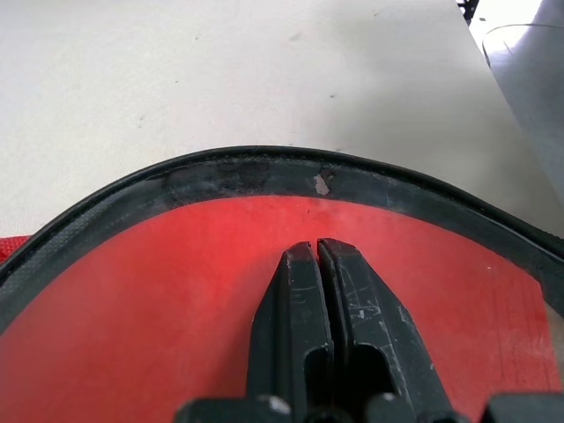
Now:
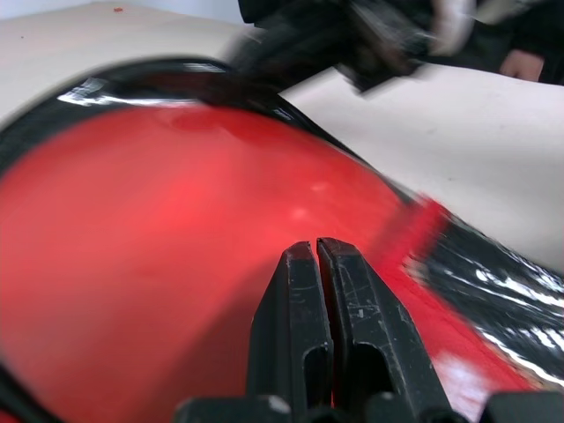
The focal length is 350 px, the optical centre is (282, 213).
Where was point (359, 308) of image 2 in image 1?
on the gripper
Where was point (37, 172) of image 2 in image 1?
out of view
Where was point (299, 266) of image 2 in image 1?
on the gripper
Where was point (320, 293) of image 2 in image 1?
on the gripper
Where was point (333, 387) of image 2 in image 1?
on the gripper
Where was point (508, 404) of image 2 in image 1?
on the gripper
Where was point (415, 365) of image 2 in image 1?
on the gripper
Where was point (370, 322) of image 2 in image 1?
on the gripper
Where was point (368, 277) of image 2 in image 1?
on the gripper
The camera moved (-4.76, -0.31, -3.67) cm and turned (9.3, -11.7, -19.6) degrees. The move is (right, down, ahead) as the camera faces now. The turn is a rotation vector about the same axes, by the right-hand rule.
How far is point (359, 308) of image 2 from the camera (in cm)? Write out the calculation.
Same point in image 1: it moves with the camera, so can't triangulate
Depth by eye ~ 6.8 cm
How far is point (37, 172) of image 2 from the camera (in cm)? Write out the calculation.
Same point in image 1: out of view, so can't triangulate
Depth by eye ~ 14.2 cm
